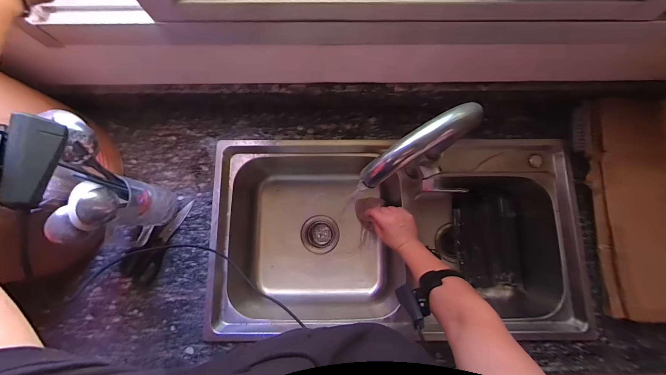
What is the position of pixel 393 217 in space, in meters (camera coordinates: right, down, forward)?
(0.129, 0.064, 0.594)

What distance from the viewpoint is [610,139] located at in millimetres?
749

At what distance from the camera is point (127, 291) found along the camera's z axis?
1.949 ft

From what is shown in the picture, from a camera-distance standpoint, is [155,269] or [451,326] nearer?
[451,326]

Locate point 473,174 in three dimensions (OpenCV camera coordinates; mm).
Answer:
(358, -34, 712)

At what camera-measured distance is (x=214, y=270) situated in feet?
1.961

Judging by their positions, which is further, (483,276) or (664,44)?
(664,44)

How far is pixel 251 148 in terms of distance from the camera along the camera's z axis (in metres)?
0.655

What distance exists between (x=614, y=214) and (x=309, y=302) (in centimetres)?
82.8

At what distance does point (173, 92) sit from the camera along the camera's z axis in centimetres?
59.4

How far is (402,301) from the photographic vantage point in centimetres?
49.5

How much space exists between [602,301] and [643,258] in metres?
0.223

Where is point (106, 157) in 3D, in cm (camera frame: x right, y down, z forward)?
(-47.6, -6.2, 59.0)

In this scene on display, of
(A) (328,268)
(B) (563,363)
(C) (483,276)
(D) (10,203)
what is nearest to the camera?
(D) (10,203)

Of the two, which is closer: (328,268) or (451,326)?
(451,326)

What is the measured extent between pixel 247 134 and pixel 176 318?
16.75 inches

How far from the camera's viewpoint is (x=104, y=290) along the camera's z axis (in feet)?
1.988

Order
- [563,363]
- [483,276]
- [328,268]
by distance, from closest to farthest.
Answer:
[563,363] → [483,276] → [328,268]

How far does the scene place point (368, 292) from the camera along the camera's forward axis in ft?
2.338

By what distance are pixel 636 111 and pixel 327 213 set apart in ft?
2.685

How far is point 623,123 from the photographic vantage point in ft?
2.338

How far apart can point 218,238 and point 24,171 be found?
1.398 feet

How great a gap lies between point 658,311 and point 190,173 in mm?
1162
